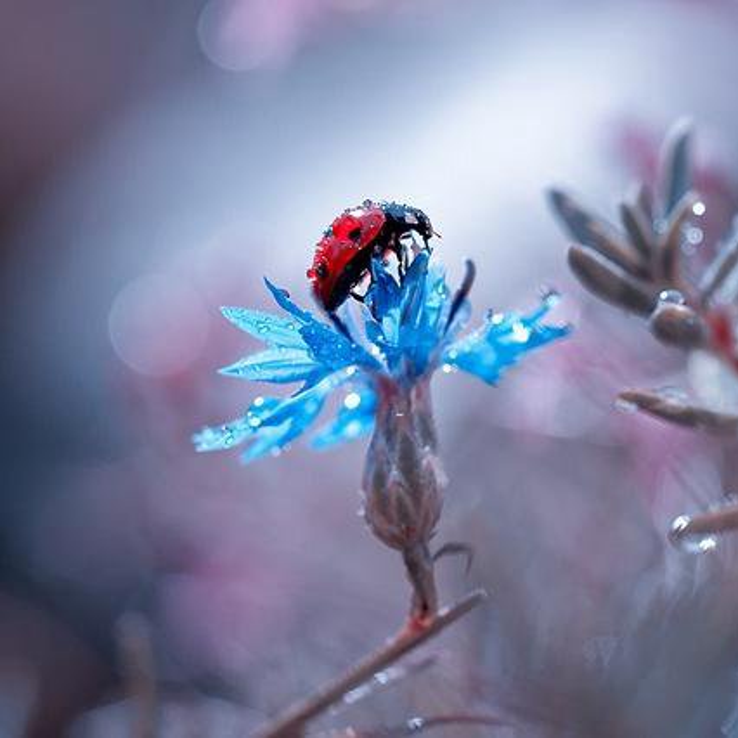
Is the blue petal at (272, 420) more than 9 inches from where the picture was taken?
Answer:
no
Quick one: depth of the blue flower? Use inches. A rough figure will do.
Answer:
about 5 inches
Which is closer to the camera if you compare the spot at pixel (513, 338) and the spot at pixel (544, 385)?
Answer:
the spot at pixel (513, 338)
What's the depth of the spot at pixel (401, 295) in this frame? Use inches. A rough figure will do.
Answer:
about 4 inches
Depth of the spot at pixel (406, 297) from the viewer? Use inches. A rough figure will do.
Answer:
about 4 inches
